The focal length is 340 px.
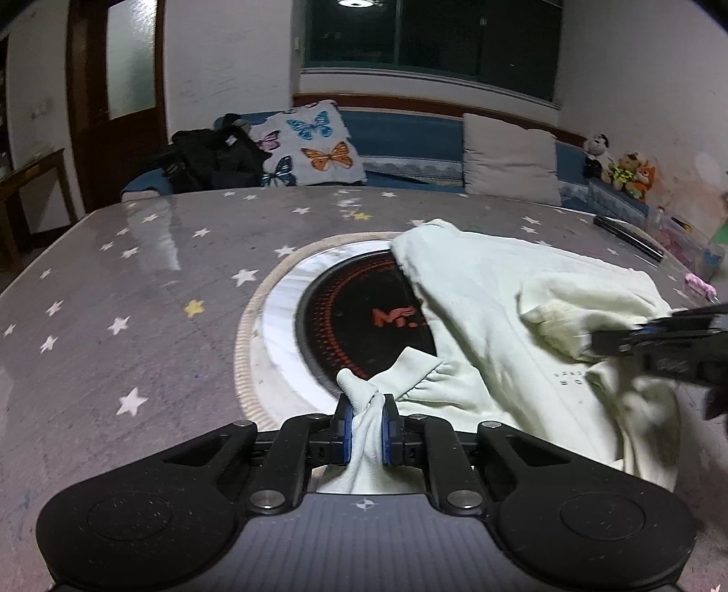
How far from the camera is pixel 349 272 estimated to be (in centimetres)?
32.7

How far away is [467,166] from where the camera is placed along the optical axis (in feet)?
5.395

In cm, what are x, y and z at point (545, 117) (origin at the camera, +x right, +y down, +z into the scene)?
(145.0, -164.2, 210.7)

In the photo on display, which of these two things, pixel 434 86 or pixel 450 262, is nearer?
pixel 450 262

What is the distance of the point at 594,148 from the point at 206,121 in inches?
96.04

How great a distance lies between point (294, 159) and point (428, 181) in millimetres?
742

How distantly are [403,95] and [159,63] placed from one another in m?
1.665

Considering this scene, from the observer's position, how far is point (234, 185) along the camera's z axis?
1.169m

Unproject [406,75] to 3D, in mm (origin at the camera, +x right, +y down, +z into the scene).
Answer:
(277, -1725, 1935)

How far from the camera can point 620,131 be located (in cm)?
146.4

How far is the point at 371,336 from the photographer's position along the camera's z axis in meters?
0.258

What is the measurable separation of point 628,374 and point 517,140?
1816 millimetres

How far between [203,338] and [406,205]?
13.82 inches

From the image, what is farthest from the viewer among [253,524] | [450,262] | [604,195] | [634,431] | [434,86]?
[434,86]

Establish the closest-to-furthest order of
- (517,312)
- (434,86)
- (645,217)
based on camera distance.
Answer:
(517,312)
(645,217)
(434,86)

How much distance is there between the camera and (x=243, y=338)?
24.1 cm

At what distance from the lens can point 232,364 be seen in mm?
220

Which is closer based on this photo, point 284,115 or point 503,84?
point 284,115

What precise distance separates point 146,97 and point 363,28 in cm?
163.5

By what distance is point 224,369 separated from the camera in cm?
21.6

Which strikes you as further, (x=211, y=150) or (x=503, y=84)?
(x=503, y=84)

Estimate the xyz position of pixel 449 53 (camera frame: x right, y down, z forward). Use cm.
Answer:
(63.0, -203.8, 193.8)

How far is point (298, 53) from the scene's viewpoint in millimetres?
1684
